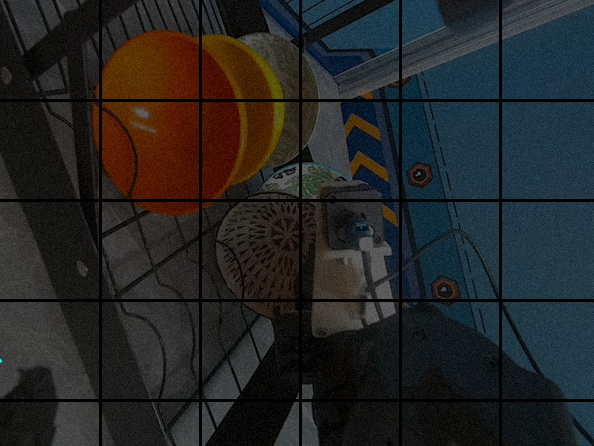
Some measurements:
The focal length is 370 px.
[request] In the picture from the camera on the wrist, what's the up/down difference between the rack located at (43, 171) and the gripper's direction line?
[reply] 6mm up
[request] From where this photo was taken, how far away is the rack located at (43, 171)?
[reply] About 185mm
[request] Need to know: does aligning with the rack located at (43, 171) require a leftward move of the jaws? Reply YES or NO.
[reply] YES
